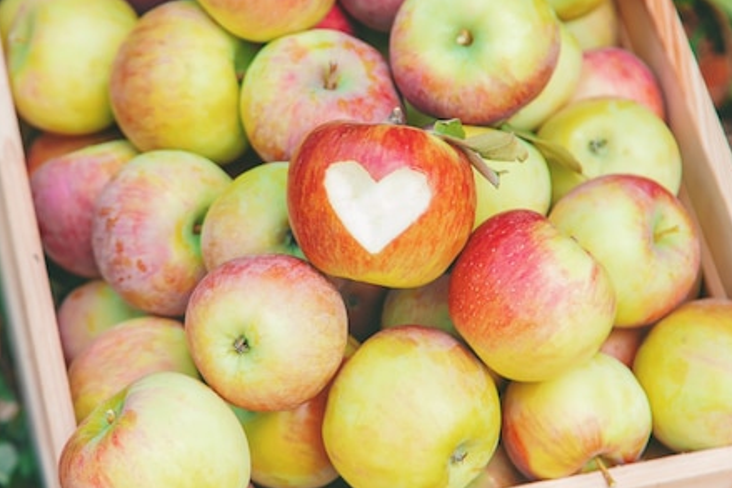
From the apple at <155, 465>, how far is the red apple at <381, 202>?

13.4 cm

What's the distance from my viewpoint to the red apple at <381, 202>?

68.9 cm

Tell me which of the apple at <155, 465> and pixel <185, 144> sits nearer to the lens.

the apple at <155, 465>

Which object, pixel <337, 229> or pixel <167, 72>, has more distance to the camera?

pixel <167, 72>

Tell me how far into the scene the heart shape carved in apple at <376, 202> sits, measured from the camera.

69.0 cm

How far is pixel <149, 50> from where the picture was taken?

81.6 cm

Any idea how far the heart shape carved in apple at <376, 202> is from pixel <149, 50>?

17.8 cm

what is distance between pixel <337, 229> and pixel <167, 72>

15.7 cm

